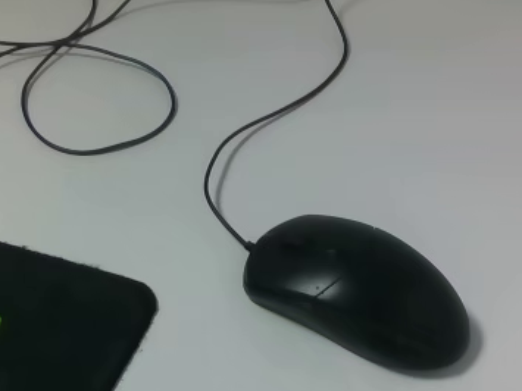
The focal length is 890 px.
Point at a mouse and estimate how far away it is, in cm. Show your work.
Position in the image: (359, 291)
Edge pixels: (260, 237), (469, 343)
Apparent size = √((469 - 260)² + (343 - 237)²) = 234 px
Actual size ≈ 11.2 cm
Distance from the camera = focal length × actual size / apparent size = 890 × 11.2 / 234 = 42.6 cm
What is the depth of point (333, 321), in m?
0.421
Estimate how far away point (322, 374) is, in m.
0.427
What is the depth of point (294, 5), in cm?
61.2
